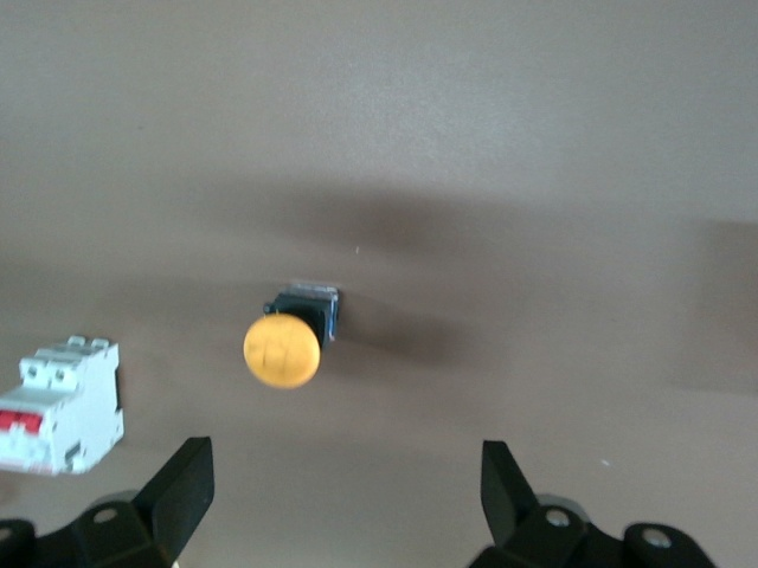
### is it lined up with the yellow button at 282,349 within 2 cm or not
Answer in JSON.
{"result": false}

